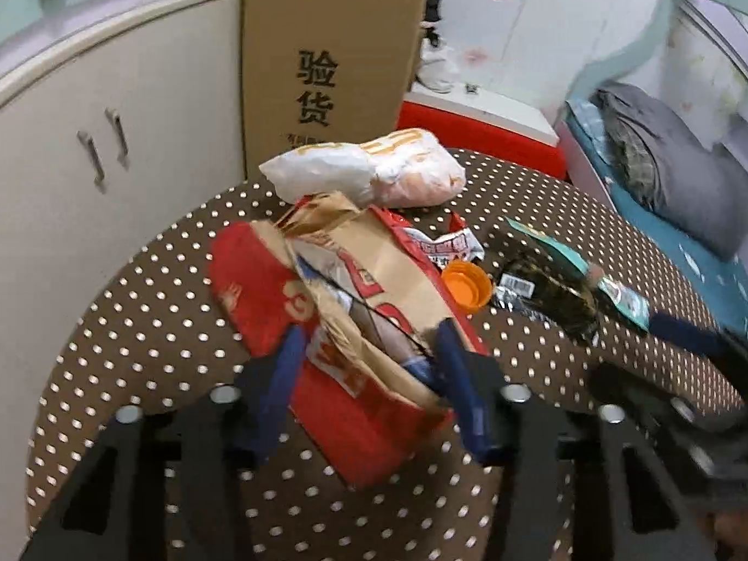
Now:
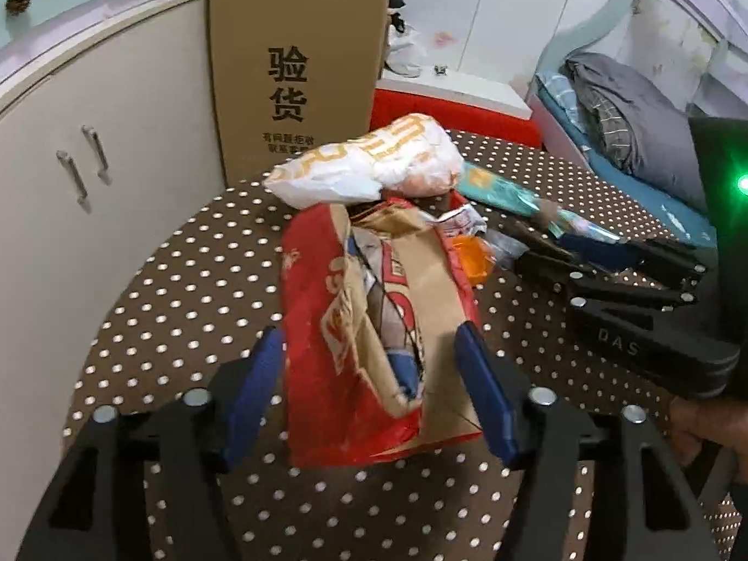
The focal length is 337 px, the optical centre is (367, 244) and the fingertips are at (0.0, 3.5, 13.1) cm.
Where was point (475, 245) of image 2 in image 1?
[470, 271]
